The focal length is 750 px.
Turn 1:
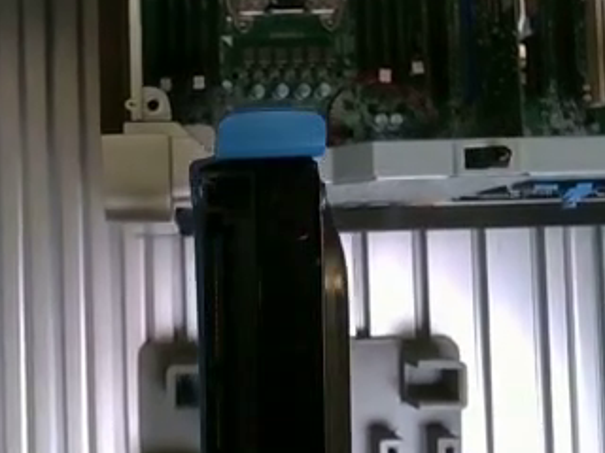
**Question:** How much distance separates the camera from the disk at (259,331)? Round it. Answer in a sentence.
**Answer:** It's roughly 12 cm from the lens.

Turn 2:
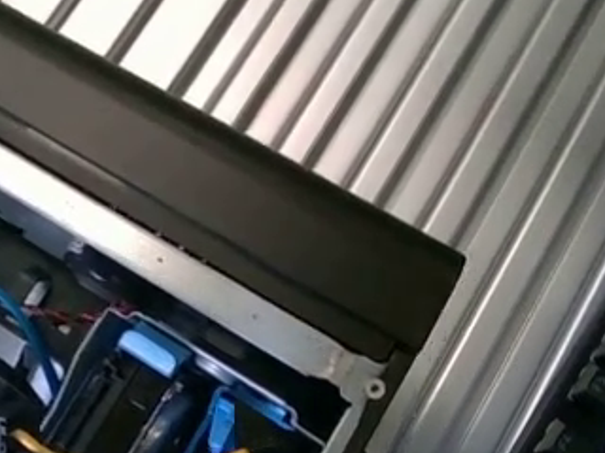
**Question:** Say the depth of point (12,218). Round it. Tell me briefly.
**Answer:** Approximately 26 cm.

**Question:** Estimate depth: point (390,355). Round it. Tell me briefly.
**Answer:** About 18 cm.

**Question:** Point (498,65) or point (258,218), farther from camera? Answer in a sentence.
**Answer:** Point (498,65) is further away.

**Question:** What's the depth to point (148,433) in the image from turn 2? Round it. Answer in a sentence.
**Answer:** It's about 20 cm away.

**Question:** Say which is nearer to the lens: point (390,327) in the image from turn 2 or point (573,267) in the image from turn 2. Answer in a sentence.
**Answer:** Point (390,327) in the image from turn 2 is closer.

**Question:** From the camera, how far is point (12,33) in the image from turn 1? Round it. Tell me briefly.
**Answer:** 47 cm or so.

